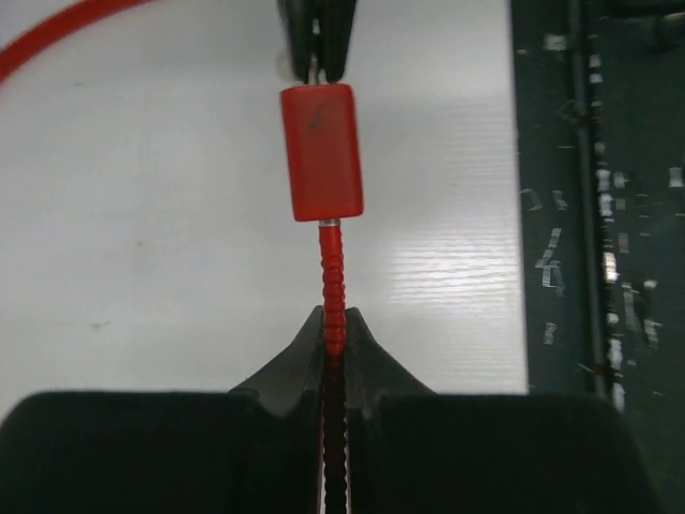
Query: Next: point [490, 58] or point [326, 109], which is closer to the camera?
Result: point [326, 109]
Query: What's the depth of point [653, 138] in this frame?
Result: ~9.0 in
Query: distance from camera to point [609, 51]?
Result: ~9.4 in
